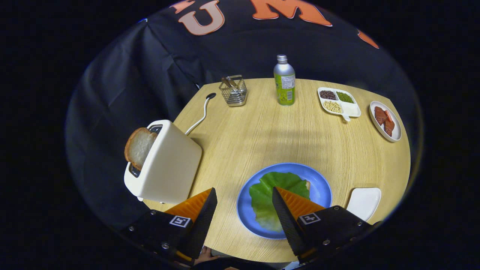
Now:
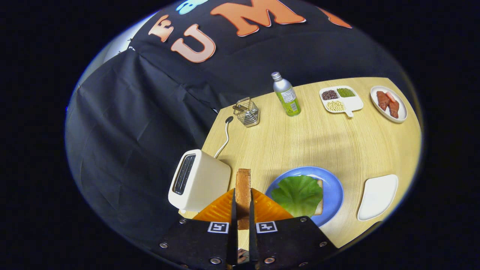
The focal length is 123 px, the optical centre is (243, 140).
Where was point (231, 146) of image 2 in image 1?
[207, 124]
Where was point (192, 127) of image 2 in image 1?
[168, 98]
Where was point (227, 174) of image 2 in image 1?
[197, 155]
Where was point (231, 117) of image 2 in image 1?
[214, 93]
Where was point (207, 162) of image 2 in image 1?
[175, 137]
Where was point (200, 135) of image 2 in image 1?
[174, 108]
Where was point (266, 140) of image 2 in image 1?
[249, 125]
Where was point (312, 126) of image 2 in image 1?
[304, 121]
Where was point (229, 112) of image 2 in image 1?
[213, 88]
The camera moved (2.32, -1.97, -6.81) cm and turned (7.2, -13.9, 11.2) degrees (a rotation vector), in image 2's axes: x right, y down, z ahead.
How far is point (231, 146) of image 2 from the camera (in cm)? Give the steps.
Match in image 1: (207, 124)
Lens distortion: small
With the camera's turn undone = (207, 124) rotated by (-7.2, 13.9, -11.2) degrees = (237, 144)
Shift in x = 237 - 231 = 6 px, too small to triangulate
Depth ≈ 55.3 cm
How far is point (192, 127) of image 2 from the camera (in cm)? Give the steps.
Match in image 1: (168, 98)
Lens distortion: too large to triangulate
Depth ≈ 102.4 cm
